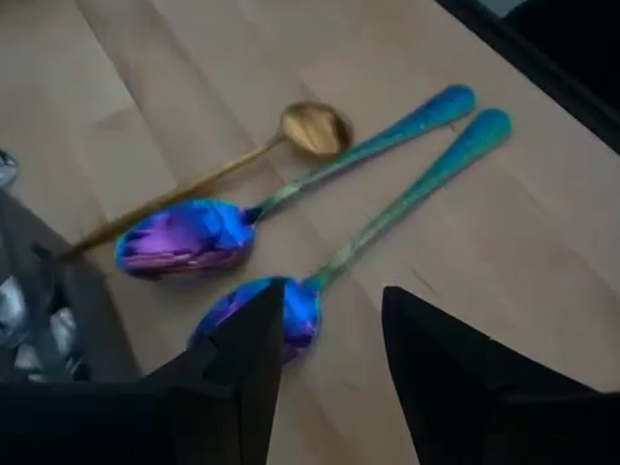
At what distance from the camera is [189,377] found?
0.195 feet

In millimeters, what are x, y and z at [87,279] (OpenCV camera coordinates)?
(-110, 23, 202)

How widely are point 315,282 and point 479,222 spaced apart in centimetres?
8.6

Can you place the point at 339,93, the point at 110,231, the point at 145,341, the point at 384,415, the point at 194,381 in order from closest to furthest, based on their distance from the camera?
the point at 194,381 < the point at 384,415 < the point at 145,341 < the point at 110,231 < the point at 339,93

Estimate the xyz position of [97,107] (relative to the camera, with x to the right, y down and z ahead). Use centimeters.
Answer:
(-13.3, -7.8, 25.7)

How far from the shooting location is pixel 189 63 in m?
0.265

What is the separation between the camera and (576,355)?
0.587ft

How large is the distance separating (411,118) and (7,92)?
259 mm

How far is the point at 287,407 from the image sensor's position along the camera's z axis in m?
0.180

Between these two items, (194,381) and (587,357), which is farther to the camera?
(587,357)

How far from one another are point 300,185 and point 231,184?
0.038 m

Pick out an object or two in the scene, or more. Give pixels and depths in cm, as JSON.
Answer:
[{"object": "loose gold spoon", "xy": [315, 129], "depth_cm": 22.5}]

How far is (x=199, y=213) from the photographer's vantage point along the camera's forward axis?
0.653 feet

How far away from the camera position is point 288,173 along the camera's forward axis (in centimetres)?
22.7

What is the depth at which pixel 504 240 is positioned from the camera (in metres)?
0.202

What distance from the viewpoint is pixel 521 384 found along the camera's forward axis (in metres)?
0.059

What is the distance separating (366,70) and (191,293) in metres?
0.163

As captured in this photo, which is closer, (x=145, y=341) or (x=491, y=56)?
(x=145, y=341)
